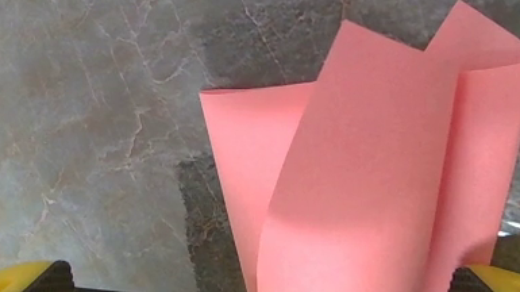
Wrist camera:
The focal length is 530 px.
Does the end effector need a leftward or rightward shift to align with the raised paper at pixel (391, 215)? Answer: right
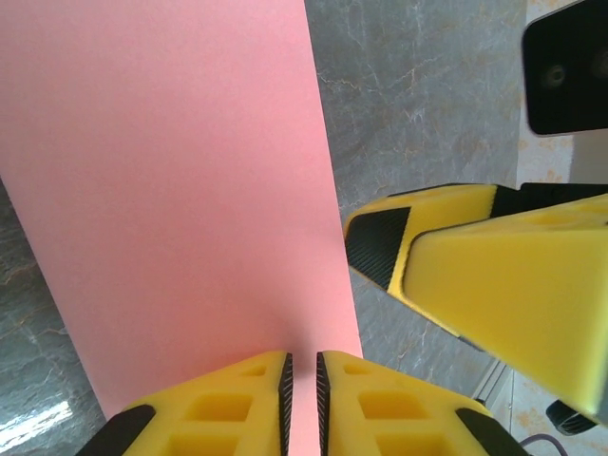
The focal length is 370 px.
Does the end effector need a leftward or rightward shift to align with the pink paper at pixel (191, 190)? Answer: left
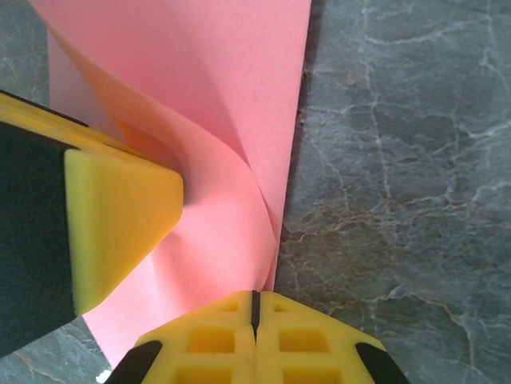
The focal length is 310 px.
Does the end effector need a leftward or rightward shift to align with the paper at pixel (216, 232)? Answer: left
